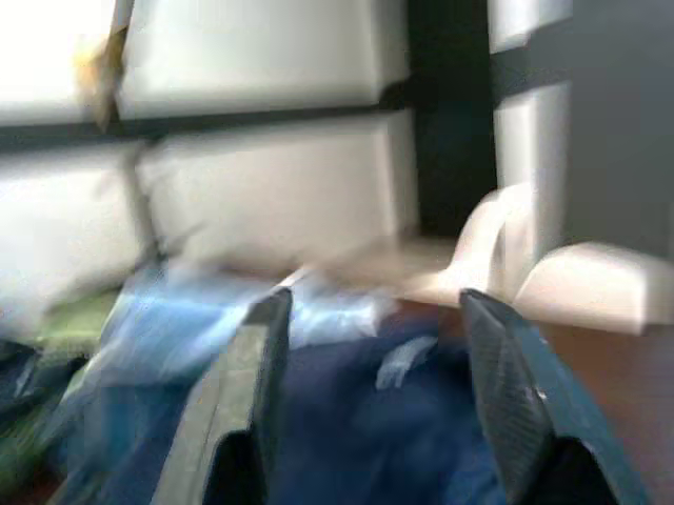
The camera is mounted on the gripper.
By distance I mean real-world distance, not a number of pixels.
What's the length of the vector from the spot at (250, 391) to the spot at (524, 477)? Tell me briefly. roughly 50 millimetres
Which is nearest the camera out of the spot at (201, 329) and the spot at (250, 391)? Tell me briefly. The nearer one is the spot at (250, 391).
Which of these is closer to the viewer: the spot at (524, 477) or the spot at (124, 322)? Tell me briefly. Looks like the spot at (524, 477).
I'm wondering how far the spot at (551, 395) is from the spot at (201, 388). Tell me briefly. Looks like 60 millimetres.
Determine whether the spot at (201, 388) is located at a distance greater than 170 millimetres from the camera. Nope
